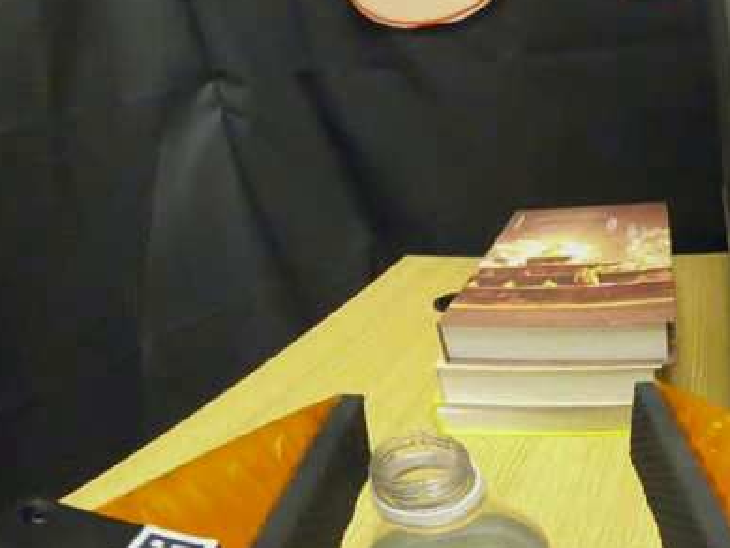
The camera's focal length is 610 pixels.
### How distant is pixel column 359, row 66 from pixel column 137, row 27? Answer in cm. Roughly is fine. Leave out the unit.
37

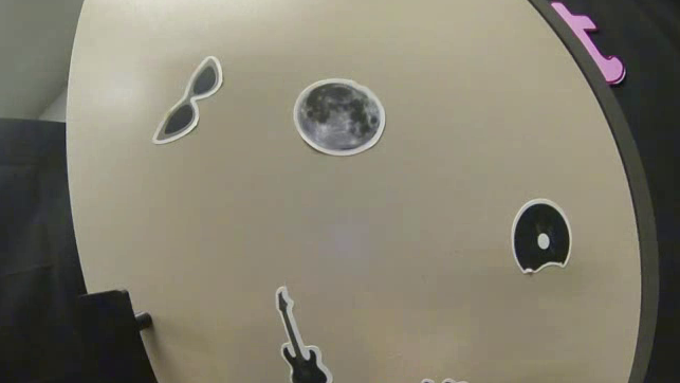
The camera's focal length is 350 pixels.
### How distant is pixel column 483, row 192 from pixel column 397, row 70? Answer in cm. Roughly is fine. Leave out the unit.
9

